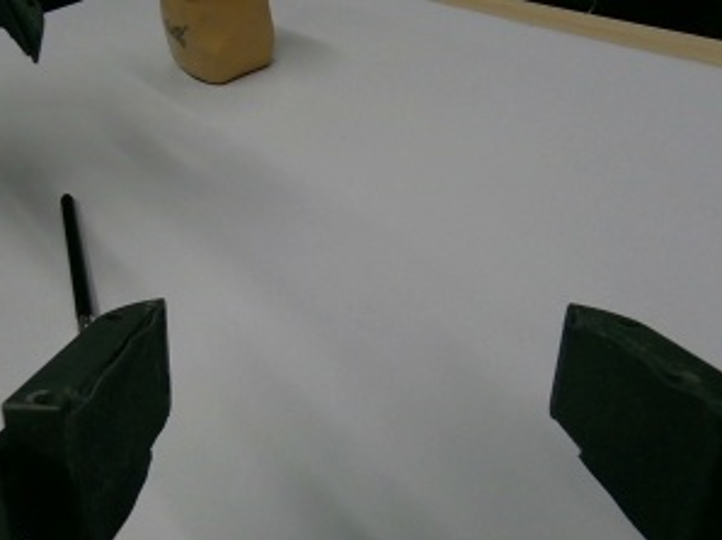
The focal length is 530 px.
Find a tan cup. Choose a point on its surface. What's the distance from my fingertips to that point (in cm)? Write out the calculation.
Where the fingertips would meet: at (350, 321), depth ≈ 11.2 cm
Tan cup: at (219, 30), depth ≈ 35.2 cm
Forward = object depth − fingertip depth = 35.2 − 11.2 = 24.0 cm
Right of the fingertips ≈ -6.9 cm
Down from the fingertips ≈ -18.1 cm
Total distance = √(forward² + right² + down²) = √(24.0² + (-6.9)² + (-18.1)²) = 30.8 cm
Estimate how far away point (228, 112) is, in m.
0.346
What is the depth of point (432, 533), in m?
0.153
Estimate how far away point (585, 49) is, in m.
0.355
